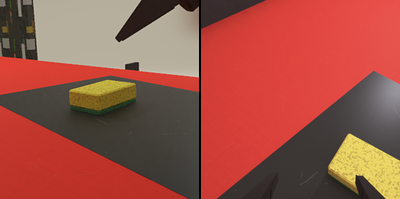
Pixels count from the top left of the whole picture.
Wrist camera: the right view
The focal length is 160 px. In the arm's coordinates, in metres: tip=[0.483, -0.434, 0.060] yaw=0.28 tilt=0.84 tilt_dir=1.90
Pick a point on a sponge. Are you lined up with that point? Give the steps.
Sponge: pixel (371, 167)
Going straight down, the gripper lands at: (320, 198)
Error right in the image ~ 0.065 m
Error up in the image ~ 0.031 m
Image right, in the arm's axes = (cos(yaw), sin(yaw)) = (cos(0.28), sin(0.28)) = (0.961, 0.276)
Image up, in the arm's axes = (-sin(yaw), cos(yaw)) = (-0.276, 0.961)
Move = error right * image right + error up * image up = 0.065 * (0.961, 0.276) + 0.031 * (-0.276, 0.961) = (0.054, 0.048) m
New position = tip + move = (0.483, -0.434) + (0.054, 0.048) = (0.537, -0.386) m
Length of the move = sqrt(0.054**2 + 0.048**2) = 0.072 m
Lined up (within 0.02 m)? 0.072 >= 0.02, so no
